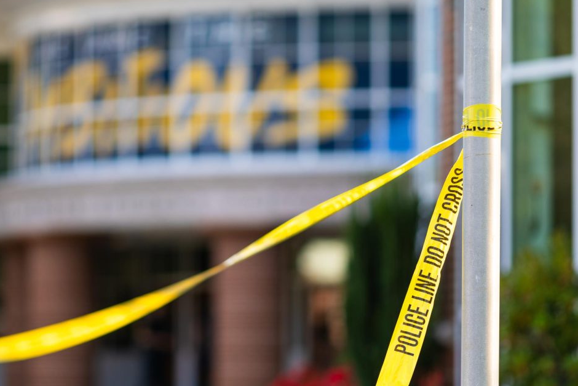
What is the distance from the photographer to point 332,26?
2575 cm

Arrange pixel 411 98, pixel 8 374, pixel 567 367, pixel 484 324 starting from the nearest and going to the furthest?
pixel 484 324 < pixel 567 367 < pixel 411 98 < pixel 8 374

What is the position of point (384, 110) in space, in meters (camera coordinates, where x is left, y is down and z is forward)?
(-1.77, -1.53, 25.23)

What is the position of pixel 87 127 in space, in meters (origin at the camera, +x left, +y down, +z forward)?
(3.97, -1.30, 26.67)

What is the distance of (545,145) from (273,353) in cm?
1411

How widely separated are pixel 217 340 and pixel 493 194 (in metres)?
20.8

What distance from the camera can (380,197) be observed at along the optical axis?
14560 mm

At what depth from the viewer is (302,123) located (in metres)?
25.4

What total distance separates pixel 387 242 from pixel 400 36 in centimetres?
1172

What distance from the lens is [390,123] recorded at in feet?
82.6

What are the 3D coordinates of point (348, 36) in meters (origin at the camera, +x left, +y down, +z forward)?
(-1.14, -2.96, 25.71)

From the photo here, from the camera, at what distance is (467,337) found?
5390 mm

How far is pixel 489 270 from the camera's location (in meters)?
5.39

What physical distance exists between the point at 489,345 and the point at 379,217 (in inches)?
365

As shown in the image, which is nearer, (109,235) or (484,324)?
(484,324)

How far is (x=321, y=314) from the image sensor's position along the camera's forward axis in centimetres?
2819

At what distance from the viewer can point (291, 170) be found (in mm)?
25134

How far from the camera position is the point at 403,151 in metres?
25.2

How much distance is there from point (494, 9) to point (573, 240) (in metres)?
6.68

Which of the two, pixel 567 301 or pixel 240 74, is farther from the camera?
pixel 240 74

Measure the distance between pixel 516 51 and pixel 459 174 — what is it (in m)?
6.80

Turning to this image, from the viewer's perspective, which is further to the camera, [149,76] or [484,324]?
[149,76]

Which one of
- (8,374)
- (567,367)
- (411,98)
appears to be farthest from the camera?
(8,374)
